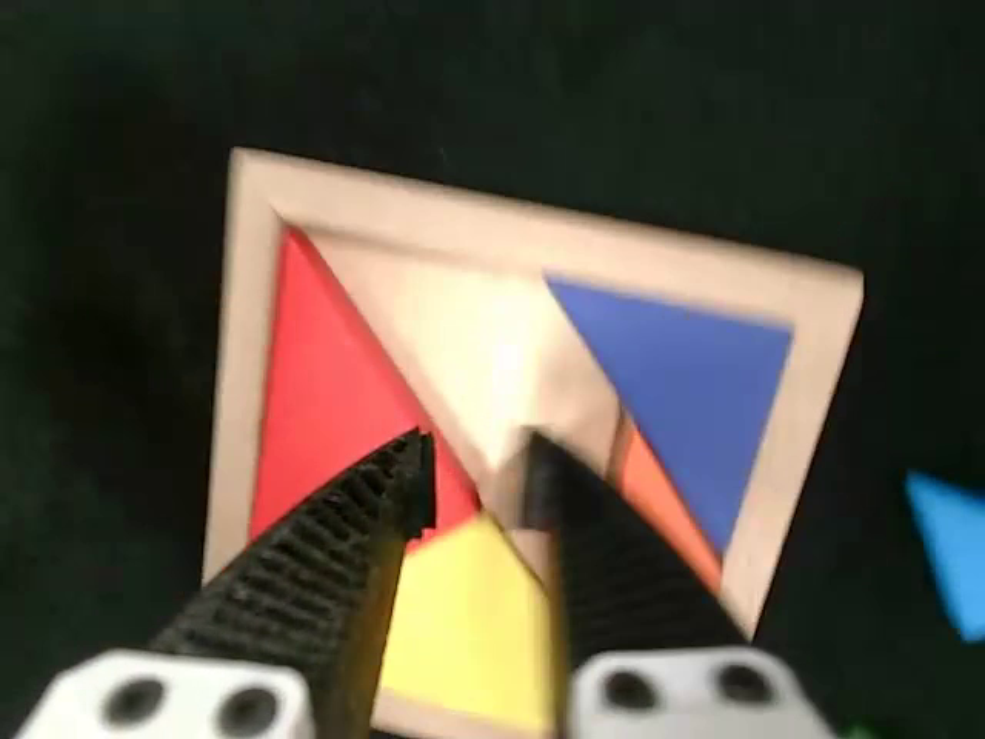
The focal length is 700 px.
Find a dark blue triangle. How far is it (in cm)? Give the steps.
Pixel: (676, 362)
Endpoints: (632, 418), (780, 326)
Size in pixels = sqrt((780 - 632)^2 + (418 - 326)^2) = 174 px
Real size ≈ 3.6 cm
Depth = focal length * real size / size in pixels = 700 * 3.6 / 174 = 14.5 cm
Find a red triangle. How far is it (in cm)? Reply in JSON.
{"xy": [325, 385], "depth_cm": 15.6}
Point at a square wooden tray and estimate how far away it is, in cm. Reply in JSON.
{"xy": [537, 231], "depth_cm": 14.7}
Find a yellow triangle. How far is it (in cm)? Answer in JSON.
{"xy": [456, 615], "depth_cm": 16.6}
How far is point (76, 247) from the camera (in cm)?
16.3
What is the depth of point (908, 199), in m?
0.141
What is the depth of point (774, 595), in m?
0.167
